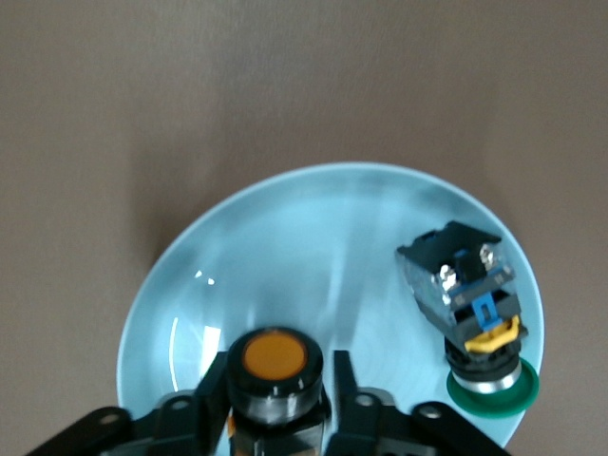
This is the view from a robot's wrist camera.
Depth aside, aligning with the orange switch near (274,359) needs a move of 0cm left and 2cm up.
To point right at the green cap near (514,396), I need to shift 10cm right and 0cm down.
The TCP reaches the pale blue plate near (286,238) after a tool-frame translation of 0cm right, 6cm up and 0cm back.
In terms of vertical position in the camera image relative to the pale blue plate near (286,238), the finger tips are further down.
